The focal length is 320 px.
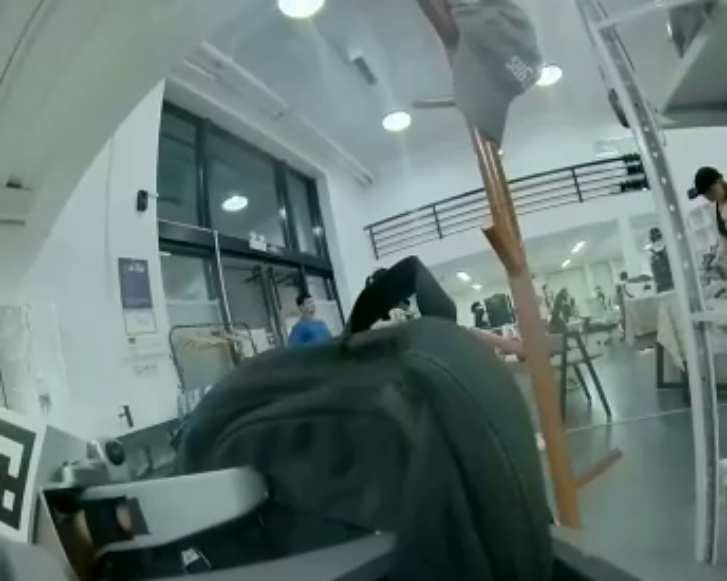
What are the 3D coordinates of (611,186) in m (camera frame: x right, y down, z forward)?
(4.113, -2.101, 4.508)

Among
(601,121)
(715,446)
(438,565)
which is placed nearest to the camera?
(438,565)

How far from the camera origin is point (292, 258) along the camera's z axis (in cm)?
528.4

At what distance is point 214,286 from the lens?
412.0cm

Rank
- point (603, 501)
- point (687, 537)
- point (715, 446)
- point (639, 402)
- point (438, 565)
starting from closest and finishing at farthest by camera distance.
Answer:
1. point (438, 565)
2. point (715, 446)
3. point (687, 537)
4. point (603, 501)
5. point (639, 402)

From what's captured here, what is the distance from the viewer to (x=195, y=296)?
3.850 meters

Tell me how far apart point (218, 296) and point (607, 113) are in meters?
6.641

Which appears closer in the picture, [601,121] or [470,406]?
[470,406]

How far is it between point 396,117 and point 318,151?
4.859 ft

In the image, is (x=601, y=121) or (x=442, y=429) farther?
(x=601, y=121)

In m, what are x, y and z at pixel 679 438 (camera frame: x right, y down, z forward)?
(1.532, 0.685, 0.935)

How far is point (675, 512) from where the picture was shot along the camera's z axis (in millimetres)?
547

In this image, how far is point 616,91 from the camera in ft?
1.662

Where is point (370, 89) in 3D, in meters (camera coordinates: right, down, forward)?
(-0.057, -3.109, 4.905)

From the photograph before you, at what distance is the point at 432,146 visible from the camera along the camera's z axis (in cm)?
620.5

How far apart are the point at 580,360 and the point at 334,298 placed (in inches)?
191.58

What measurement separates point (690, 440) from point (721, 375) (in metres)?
0.918

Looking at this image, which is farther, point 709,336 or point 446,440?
point 709,336

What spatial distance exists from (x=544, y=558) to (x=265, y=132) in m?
5.690

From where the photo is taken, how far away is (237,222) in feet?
15.379

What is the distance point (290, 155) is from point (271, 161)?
1.088ft

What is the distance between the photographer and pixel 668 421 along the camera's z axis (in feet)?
3.688

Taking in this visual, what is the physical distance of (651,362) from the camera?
2.207 meters
